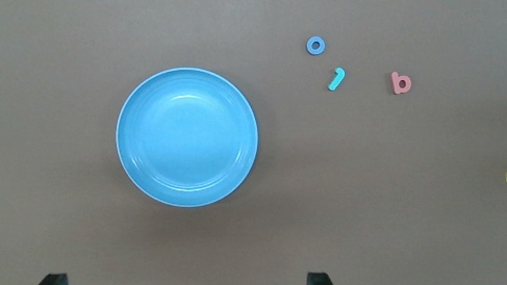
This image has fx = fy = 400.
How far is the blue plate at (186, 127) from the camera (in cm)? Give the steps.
Physical size ≈ 19.7 cm
Edges: (117, 137), (257, 137)
Size in the image = 257 − 117 = 140 px
Distance from the camera = focal length × physical size / size in the image = 400 × 19.7 / 140 = 56.3 cm
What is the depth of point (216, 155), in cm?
58.4
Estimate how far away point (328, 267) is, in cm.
61.5
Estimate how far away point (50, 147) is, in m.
0.591
